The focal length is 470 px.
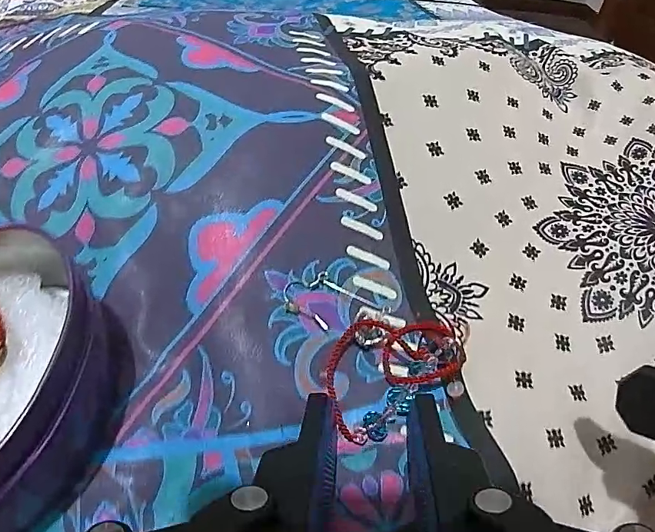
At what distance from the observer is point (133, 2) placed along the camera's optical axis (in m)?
0.272

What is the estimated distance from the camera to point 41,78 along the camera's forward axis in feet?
0.530

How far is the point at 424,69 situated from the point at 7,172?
173 mm

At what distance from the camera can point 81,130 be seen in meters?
0.150

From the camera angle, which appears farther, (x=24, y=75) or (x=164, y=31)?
(x=164, y=31)

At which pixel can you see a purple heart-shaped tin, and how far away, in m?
(81, 381), 0.091 m

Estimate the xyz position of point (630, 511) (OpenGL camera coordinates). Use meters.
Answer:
(0.091, -0.074, -0.107)

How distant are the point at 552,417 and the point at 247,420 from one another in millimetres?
90

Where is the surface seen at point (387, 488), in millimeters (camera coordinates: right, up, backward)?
(14, -56, -110)

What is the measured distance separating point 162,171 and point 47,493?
103mm

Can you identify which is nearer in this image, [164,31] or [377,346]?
[377,346]

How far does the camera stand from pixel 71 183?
0.465 feet

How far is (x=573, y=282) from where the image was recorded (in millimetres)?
158

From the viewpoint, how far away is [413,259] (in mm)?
157

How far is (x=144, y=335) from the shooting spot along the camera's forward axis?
0.126m

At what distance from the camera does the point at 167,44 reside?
17.9cm

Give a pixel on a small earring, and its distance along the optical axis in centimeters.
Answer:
(319, 318), 14.0 centimeters

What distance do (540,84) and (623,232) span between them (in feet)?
0.324

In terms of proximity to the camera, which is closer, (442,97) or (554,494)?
(554,494)
